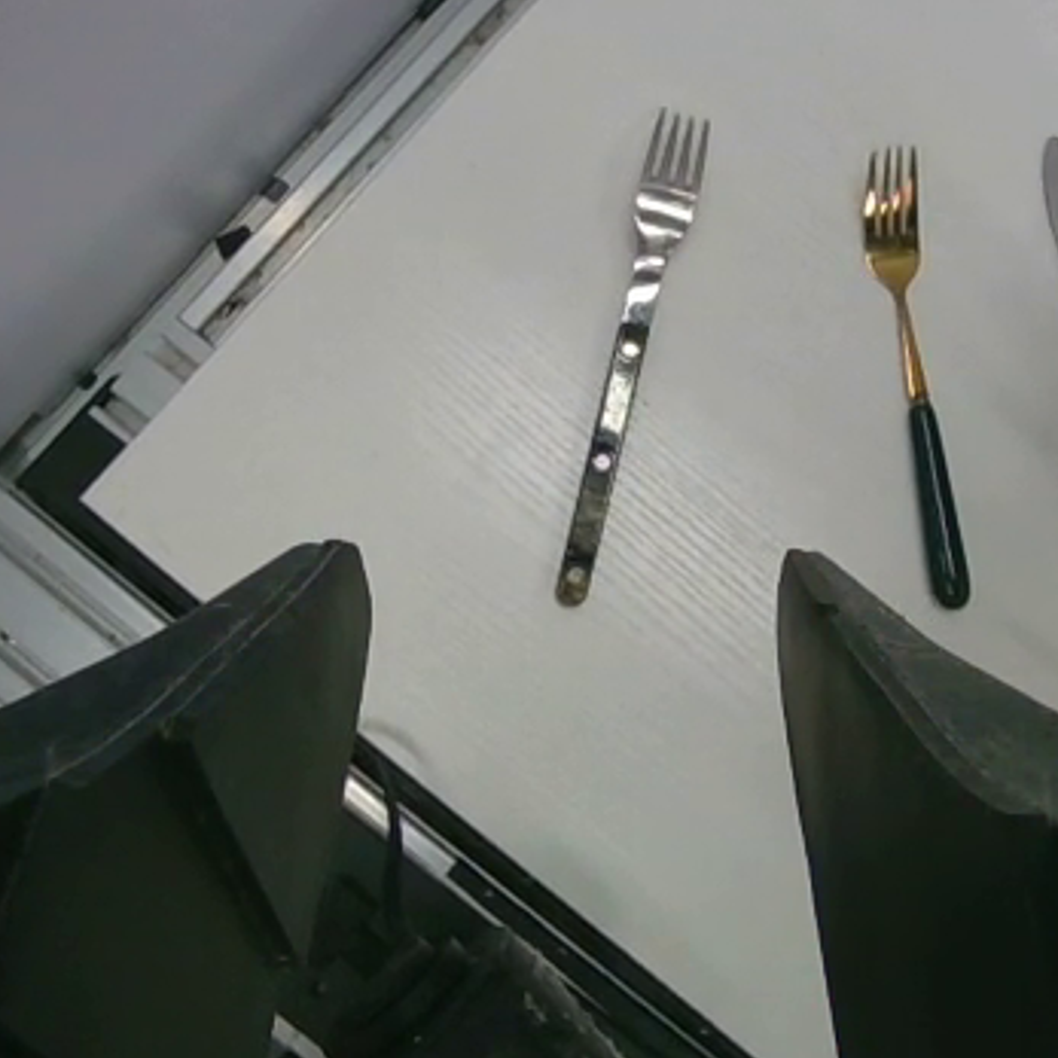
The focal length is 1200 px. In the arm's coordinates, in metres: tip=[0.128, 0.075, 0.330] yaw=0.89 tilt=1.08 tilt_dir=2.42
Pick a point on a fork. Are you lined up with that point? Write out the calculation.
Fork: at (675, 157)
Spot straight below the gripper: (549, 633)
Gap right in the picture ~ 0.050 m
Gap up in the picture ~ 0.199 m
Picture right, in the arm's axes = (cos(yaw), sin(yaw)) = (cos(0.89), sin(0.89)) = (0.629, 0.777)
Picture up, in the arm's axes = (-sin(yaw), cos(yaw)) = (-0.777, 0.629)
Move = gap right * picture right + gap up * picture up = 0.050 * (0.629, 0.777) + 0.199 * (-0.777, 0.629) = (-0.123, 0.164) m
New position = tip + move = (0.128, 0.075) + (-0.123, 0.164) = (0.005, 0.239) m
Length of the move = sqrt((-0.123)**2 + 0.164**2) = 0.205 m
Lined up (within 0.02 m)? 0.205 >= 0.02, so no
